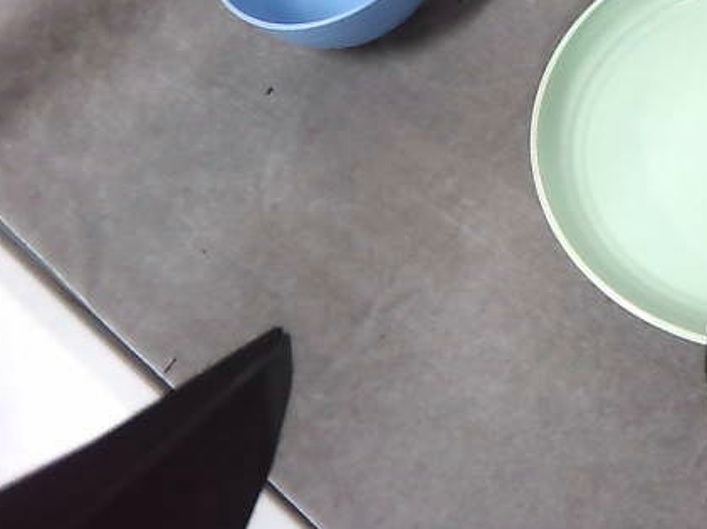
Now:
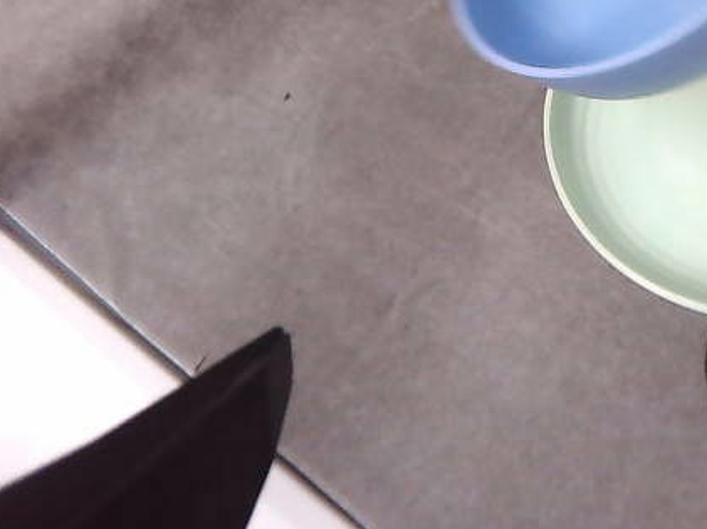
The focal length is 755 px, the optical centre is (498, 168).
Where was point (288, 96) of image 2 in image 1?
[271, 90]
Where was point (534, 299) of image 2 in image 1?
[514, 314]
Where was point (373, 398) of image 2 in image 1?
[345, 409]
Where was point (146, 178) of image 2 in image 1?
[122, 169]
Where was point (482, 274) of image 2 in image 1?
[462, 285]
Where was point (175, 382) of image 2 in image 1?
[146, 381]
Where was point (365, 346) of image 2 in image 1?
[339, 355]
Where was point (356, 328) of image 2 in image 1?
[331, 335]
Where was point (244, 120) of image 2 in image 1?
[224, 113]
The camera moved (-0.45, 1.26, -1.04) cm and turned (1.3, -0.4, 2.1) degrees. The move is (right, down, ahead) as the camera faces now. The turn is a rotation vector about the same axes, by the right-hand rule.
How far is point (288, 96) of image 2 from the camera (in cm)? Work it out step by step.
Same point in image 1: (271, 90)
Lens distortion: small
With the camera's turn undone = (271, 90) rotated by (-1.3, 0.4, -2.1) degrees = (275, 116)
Disparity in y = 116 − 96 = 20 px
Pixels from centre = 116 − 168 = -52 px
Depth = (focal length × move down − pixels from centre × move ahead) / disparity = (755 × 1.26 − (-52) × (-1.04)) / 20 = (951.3 − 54.08) / 20 = 897.22 / 20 = 44.9 cm
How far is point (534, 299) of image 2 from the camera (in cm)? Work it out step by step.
Same point in image 1: (514, 314)
Lens distortion: small
With the camera's turn undone = (514, 314) rotated by (-1.3, 0.4, -2.1) degrees = (525, 331)
Disparity in y = 331 − 299 = 32 px
Pixels from centre = 331 − 168 = 163 px
Depth = (focal length × move down − pixels from centre × move ahead) / disparity = (755 × 1.26 − 163 × (-1.04)) / 32 = (951.3 − (-169.52)) / 32 = 1120.82 / 32 = 35.0 cm
